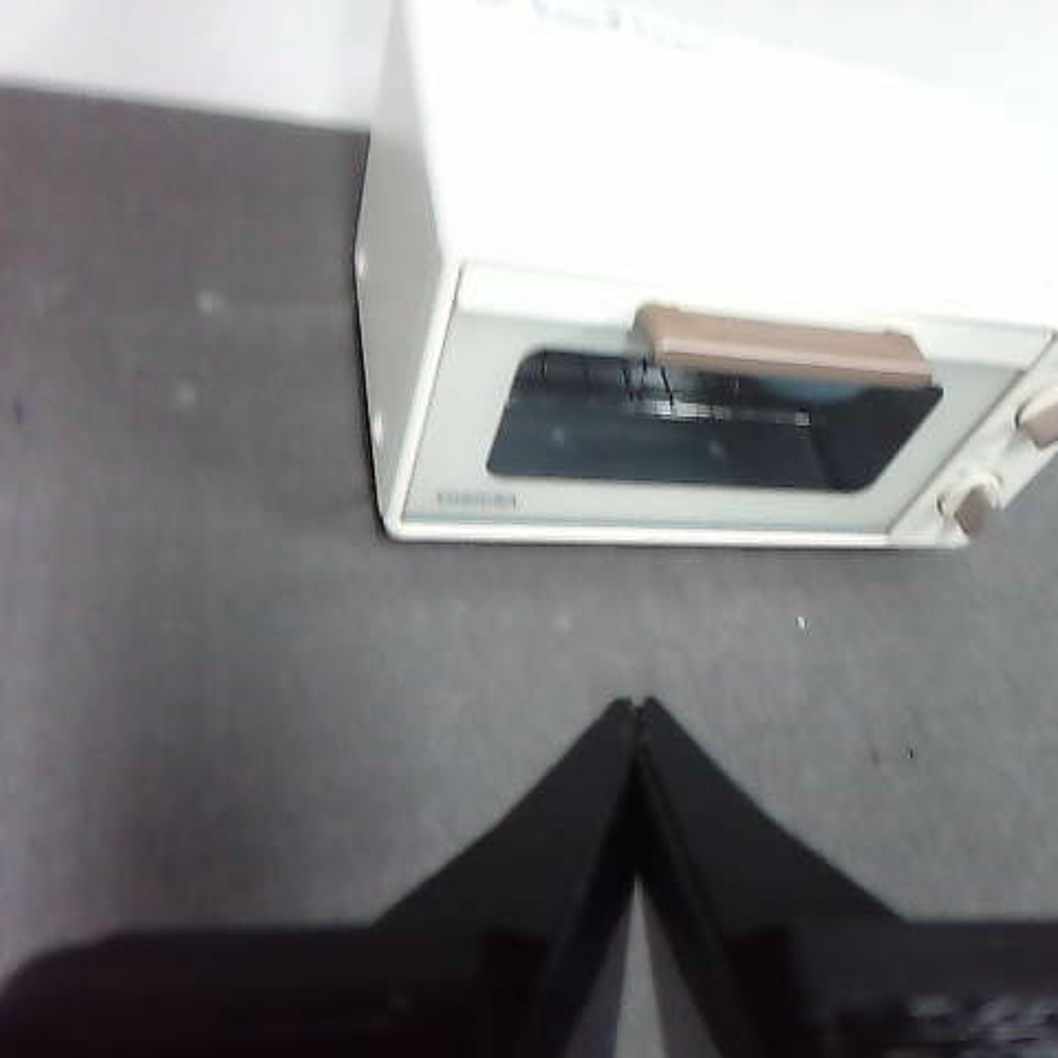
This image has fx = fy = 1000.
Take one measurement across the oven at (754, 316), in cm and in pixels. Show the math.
Real span ≈ 26.9 cm
Endpoints: (750, 545), (759, 49)
Span in the image = √((759 - 750)² + (545 - 49)²) = 496 px
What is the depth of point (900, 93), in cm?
57.1
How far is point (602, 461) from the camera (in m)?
0.538
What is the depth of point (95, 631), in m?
0.444
